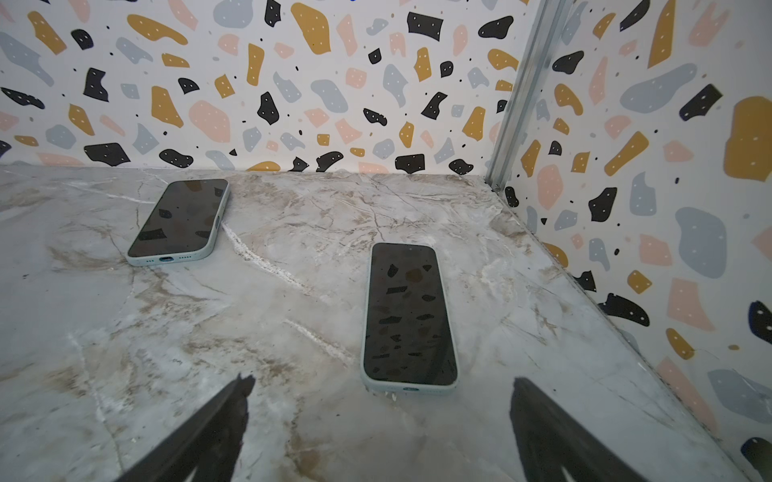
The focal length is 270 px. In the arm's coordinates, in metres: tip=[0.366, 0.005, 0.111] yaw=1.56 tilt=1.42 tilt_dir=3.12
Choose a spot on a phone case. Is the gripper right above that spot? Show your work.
Phone case: at (376, 385)
Spot straight below the gripper: below the image
Gap right in the image ~ 0.005 m
Gap up in the image ~ 0.052 m
Image right, in the arm's axes = (cos(yaw), sin(yaw)) = (cos(1.56), sin(1.56)) = (0.011, 1.000)
Image up, in the arm's axes = (-sin(yaw), cos(yaw)) = (-1.000, 0.011)
Move = gap right * image right + gap up * image up = 0.005 * (0.011, 1.000) + 0.052 * (-1.000, 0.011) = (-0.052, 0.006) m
Target = tip + move = (0.366, 0.005) + (-0.052, 0.006) = (0.314, 0.011) m
Length of the move = sqrt((-0.052)**2 + 0.006**2) = 0.052 m
Lined up (within 0.02 m)? 0.052 >= 0.02, so no
